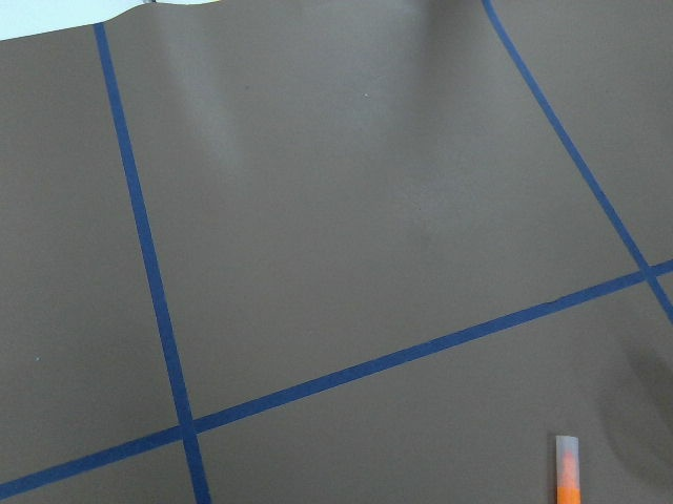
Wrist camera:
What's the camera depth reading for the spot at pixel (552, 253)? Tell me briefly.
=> Roughly 16.8 inches.
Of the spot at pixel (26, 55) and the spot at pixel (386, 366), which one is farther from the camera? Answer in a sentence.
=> The spot at pixel (26, 55), it's more distant.
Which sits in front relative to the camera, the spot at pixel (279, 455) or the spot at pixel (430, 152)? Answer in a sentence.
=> The spot at pixel (279, 455) sits closer.
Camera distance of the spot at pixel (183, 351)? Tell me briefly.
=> Looks like 14.6 inches.
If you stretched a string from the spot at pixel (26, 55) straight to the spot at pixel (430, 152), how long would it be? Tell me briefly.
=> approx 15.5 inches
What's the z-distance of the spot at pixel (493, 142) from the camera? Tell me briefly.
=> Close to 18.3 inches.
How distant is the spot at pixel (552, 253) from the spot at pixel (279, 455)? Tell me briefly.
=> About 11.1 inches, straight-line.
